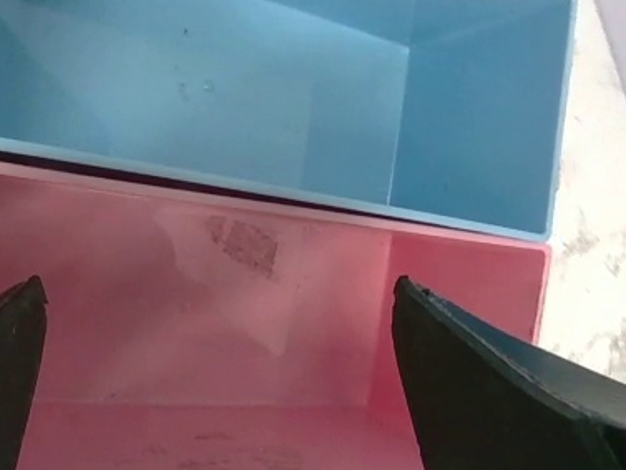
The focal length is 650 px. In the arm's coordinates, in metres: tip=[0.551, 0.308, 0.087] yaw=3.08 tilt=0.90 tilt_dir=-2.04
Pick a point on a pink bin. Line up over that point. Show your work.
Pink bin: pixel (218, 379)
Going straight down, the gripper lands at: (131, 267)
Gap right in the picture ~ 0.028 m
Gap up in the picture ~ -0.039 m
Picture right, in the arm's axes = (cos(yaw), sin(yaw)) = (cos(3.08), sin(3.08)) = (-0.998, 0.062)
Picture up, in the arm's axes = (-sin(yaw), cos(yaw)) = (-0.062, -0.998)
Move = gap right * picture right + gap up * picture up = 0.028 * (-0.998, 0.062) + (-0.039) * (-0.062, -0.998) = (-0.026, 0.041) m
New position = tip + move = (0.551, 0.308) + (-0.026, 0.041) = (0.525, 0.349) m
Length of the move = sqrt((-0.026)**2 + 0.041**2) = 0.049 m
Lined up to begin with (within 0.02 m)? 0.049 >= 0.02, so no
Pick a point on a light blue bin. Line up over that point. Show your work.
Light blue bin: pixel (158, 2)
Going straight down, the gripper lands at: (131, 267)
Gap right in the picture ~ 0.010 m
Gap up in the picture ~ 0.082 m
Picture right, in the arm's axes = (cos(yaw), sin(yaw)) = (cos(3.08), sin(3.08)) = (-0.998, 0.062)
Picture up, in the arm's axes = (-sin(yaw), cos(yaw)) = (-0.062, -0.998)
Move = gap right * picture right + gap up * picture up = 0.010 * (-0.998, 0.062) + 0.082 * (-0.062, -0.998) = (-0.015, -0.081) m
New position = tip + move = (0.551, 0.308) + (-0.015, -0.081) = (0.536, 0.227) m
Length of the move = sqrt((-0.015)**2 + (-0.081)**2) = 0.082 m
Lined up to begin with (within 0.02 m)? 0.082 >= 0.02, so no
